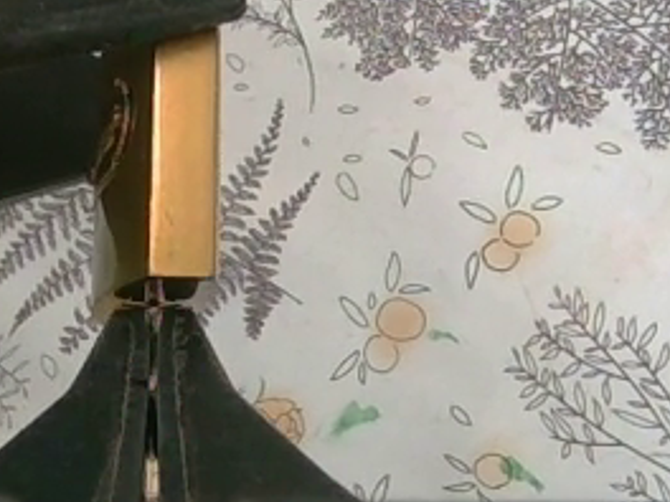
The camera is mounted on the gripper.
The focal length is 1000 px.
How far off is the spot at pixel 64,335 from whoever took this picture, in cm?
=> 30
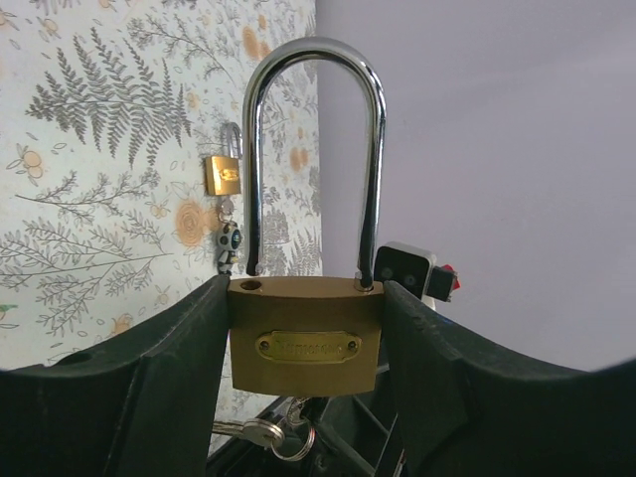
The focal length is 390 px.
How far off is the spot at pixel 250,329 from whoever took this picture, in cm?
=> 14
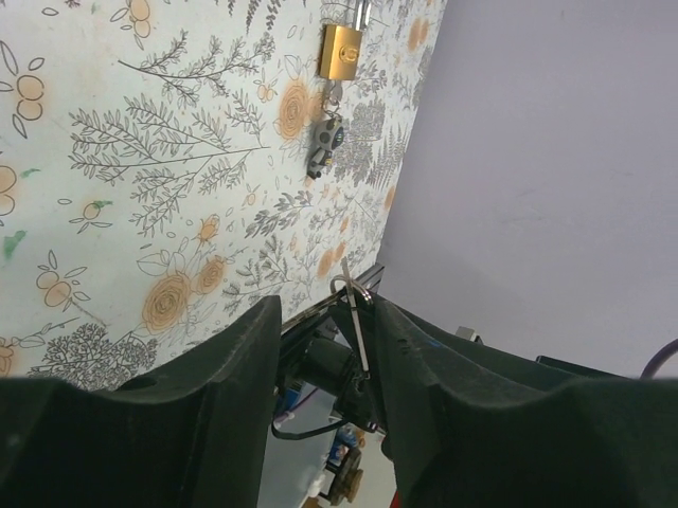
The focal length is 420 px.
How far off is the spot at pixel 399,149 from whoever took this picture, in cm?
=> 63
